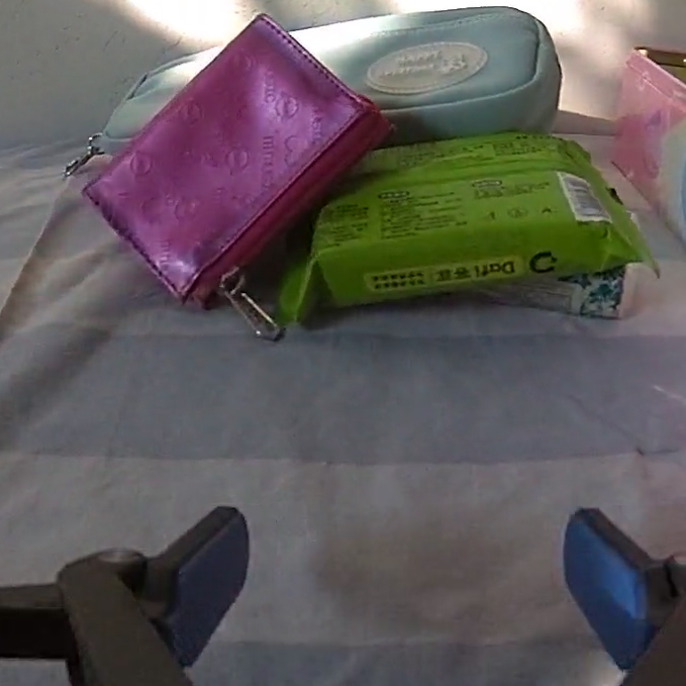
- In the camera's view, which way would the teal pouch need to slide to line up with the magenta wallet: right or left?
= left
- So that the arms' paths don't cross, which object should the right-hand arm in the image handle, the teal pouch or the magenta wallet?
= the teal pouch
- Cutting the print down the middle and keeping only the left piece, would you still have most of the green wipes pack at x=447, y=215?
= no
